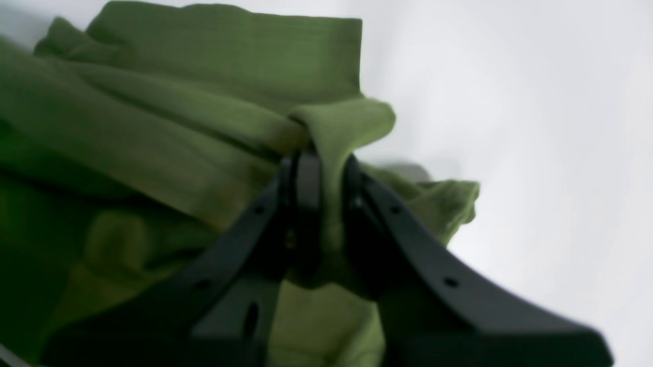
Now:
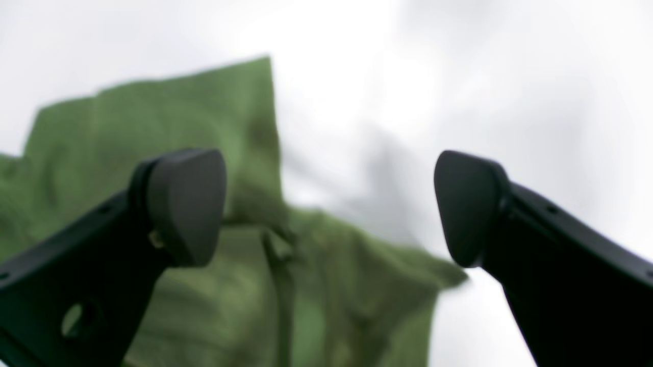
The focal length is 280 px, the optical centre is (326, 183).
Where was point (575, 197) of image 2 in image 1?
[531, 79]
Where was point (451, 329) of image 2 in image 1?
[448, 162]
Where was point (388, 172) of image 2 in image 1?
[416, 43]
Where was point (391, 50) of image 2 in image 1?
out of view
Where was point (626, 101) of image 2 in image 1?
[566, 23]
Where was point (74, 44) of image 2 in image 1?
out of view
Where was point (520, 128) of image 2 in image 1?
[505, 28]
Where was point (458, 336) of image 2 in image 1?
[451, 167]
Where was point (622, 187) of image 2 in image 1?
[557, 76]
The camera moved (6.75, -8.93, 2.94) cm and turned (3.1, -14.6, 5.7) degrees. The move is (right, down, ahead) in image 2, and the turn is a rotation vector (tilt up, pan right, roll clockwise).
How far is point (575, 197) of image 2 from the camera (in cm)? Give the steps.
In image 1: (531, 79)
Lens distortion: small
With the camera's turn undone = (531, 79) rotated by (-3.1, 14.6, -5.7) degrees = (646, 43)
Shift in y = 43 - 197 = -154 px
Pixels from centre = 43 - 183 = -140 px
Depth = (focal length * move down - pixels from centre * move ahead) / shift = (280 * (-8.93) - (-140) * 2.94) / (-154) = (-2500.4 - (-411.6)) / (-154) = -2088.8 / (-154) = 13.6 cm
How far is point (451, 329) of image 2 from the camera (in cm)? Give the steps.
In image 1: (448, 162)
Lens distortion: small
With the camera's turn undone = (448, 162) rotated by (-3.1, 14.6, -5.7) degrees = (542, 157)
Shift in y = 157 - 329 = -172 px
Pixels from centre = 157 - 183 = -26 px
Depth = (focal length * move down - pixels from centre * move ahead) / shift = (280 * (-8.93) - (-26) * 2.94) / (-172) = (-2500.4 - (-76.44)) / (-172) = -2423.96 / (-172) = 14.1 cm
